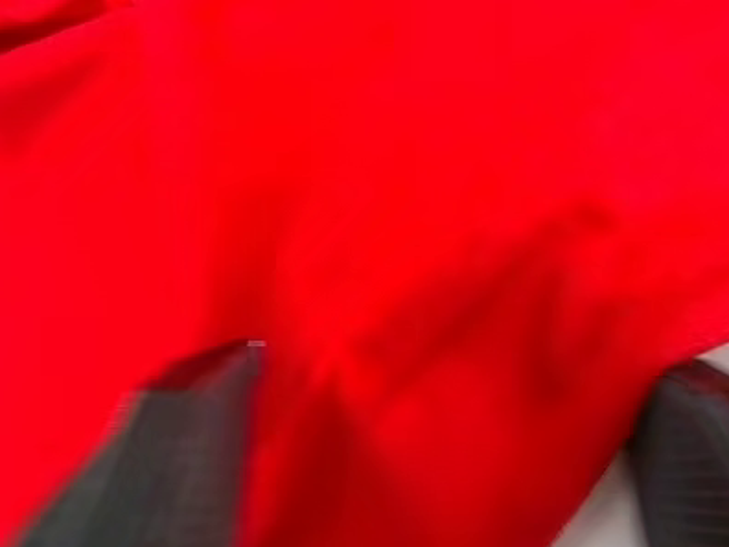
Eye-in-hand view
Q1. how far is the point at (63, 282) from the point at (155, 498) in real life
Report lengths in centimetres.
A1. About 8.8 centimetres

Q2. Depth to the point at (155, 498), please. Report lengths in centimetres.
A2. About 6.5 centimetres

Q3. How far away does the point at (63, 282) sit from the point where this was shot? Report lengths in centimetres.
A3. About 14.2 centimetres

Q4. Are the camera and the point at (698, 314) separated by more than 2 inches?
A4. Yep

